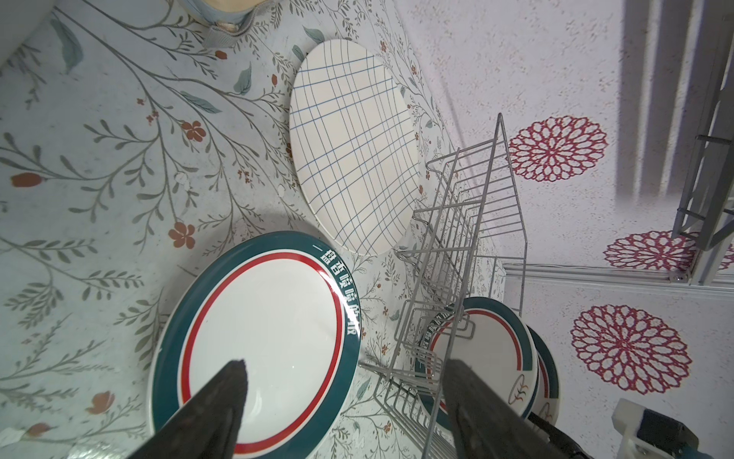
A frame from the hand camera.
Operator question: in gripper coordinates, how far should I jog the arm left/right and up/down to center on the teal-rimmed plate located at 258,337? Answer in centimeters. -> The in-plane displacement from the gripper axis to the teal-rimmed plate located at 258,337 amounts to 7.4 cm to the left and 9.4 cm down.
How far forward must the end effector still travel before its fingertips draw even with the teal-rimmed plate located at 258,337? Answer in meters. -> The teal-rimmed plate located at 258,337 lies ahead of the gripper tips, along the gripper axis, by 0.101 m.
